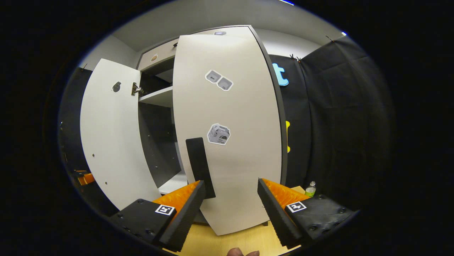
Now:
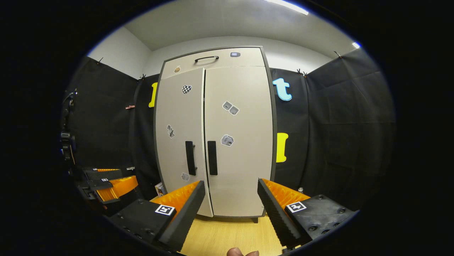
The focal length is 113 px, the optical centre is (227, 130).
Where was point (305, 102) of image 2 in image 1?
[303, 87]
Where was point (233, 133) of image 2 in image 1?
[230, 122]
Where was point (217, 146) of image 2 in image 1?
[204, 145]
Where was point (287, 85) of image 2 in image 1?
[282, 70]
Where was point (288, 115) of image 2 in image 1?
[287, 101]
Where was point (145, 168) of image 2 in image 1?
hidden
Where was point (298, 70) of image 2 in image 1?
[291, 55]
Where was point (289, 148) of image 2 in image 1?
[292, 137]
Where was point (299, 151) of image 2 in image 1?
[303, 140]
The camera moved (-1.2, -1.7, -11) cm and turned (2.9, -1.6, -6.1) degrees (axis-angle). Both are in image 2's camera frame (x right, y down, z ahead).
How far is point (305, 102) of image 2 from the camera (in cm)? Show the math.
Match in image 1: (303, 87)
Lens distortion: too large to triangulate
Depth by eye ≈ 101.0 cm
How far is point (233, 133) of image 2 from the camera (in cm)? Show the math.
Match in image 1: (230, 122)
Lens distortion: small
Corrected for the turn = (230, 122) rotated by (-2.9, 1.6, 6.1) degrees = (234, 128)
Shift in y = 128 − 133 = -5 px, too small to triangulate
Depth by eye ≈ 39.3 cm
